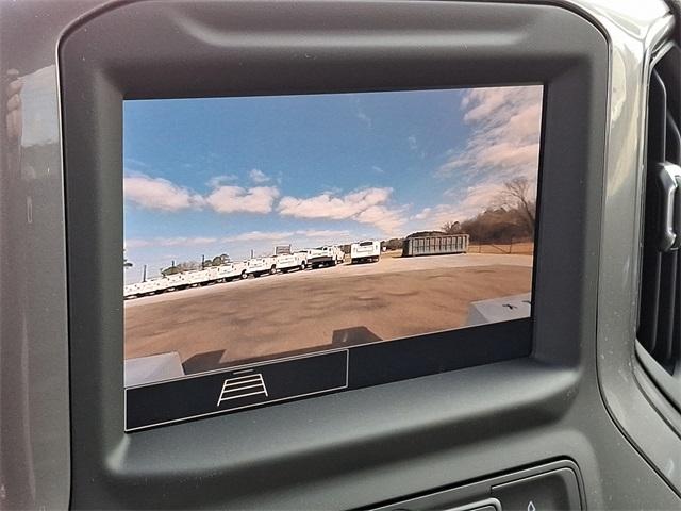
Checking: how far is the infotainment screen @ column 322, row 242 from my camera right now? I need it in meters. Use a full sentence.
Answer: The range from the camera to the infotainment screen @ column 322, row 242 is 0.443 meters.
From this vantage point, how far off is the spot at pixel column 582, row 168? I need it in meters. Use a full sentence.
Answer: The camera is separated from the spot at pixel column 582, row 168 by 0.471 meters.
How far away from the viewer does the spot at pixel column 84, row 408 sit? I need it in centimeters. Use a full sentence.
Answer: From where the picture was taken, the spot at pixel column 84, row 408 is about 40.9 centimeters away.
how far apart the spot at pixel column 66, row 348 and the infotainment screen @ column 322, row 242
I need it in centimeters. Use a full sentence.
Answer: distance from the spot at pixel column 66, row 348 to the infotainment screen @ column 322, row 242 is roughly 10.0 centimeters
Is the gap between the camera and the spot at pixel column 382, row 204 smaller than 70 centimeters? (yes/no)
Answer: Yes
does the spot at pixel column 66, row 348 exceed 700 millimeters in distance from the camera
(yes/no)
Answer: No
